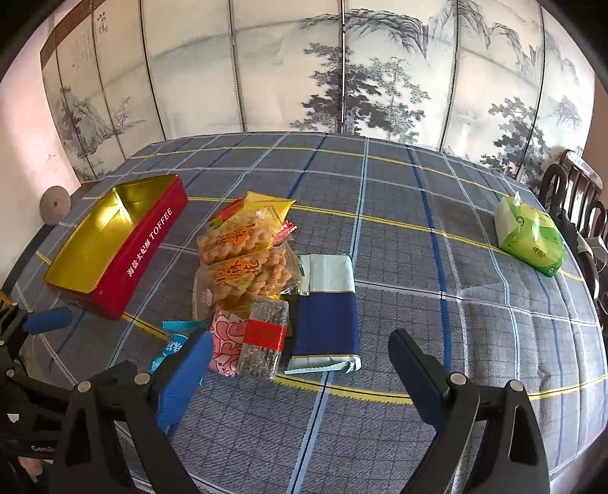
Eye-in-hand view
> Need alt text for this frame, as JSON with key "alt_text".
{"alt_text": "Robot grippers over a plaid-covered table with a pile of packaged snacks, an empty red and gold box, and a green soft pack"}
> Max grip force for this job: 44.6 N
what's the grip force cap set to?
44.6 N
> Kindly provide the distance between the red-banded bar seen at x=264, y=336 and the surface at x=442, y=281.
Close to 7.7 inches.
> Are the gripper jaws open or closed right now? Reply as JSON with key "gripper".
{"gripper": "open"}
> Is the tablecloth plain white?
No, it's a plaid pattern.
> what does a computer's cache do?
It keeps frequently used data close by so it can be accessed faster.
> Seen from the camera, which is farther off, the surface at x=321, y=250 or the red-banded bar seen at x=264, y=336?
Farther: the surface at x=321, y=250
